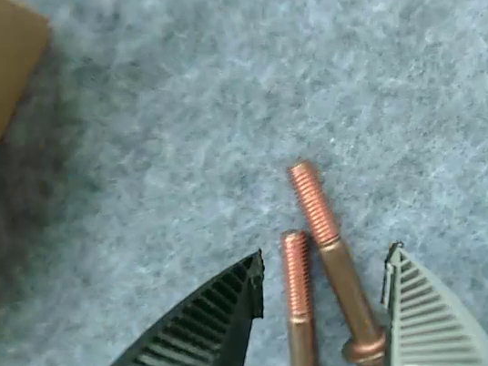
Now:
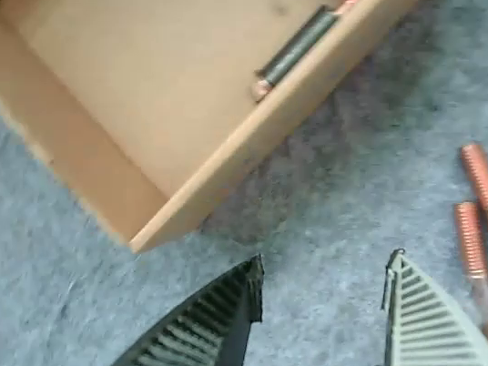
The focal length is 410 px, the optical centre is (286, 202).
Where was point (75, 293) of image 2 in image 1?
out of view
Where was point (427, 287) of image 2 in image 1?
on the gripper
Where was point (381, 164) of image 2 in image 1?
[62, 261]
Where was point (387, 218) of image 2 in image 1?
[89, 318]
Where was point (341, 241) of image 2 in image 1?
[51, 353]
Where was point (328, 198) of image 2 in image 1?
[20, 310]
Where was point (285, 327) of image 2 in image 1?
out of view
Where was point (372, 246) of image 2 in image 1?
[84, 350]
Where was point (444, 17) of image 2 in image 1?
[69, 84]
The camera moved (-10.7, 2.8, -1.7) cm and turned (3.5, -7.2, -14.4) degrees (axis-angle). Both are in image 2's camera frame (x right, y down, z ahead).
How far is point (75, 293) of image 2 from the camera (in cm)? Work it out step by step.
In image 1: out of view, so can't triangulate
Estimated depth ≈ 21.6 cm
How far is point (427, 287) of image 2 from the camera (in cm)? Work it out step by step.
In image 1: it moves with the camera, so can't triangulate
Estimated depth ≈ 10.6 cm
